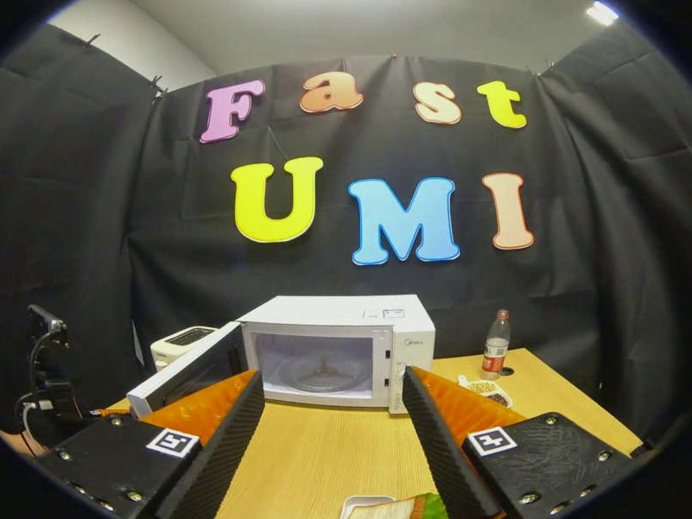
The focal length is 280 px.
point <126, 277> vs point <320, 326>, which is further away Point <126, 277>
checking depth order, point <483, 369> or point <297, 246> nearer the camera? Point <483, 369>
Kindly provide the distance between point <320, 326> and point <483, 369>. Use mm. 477mm
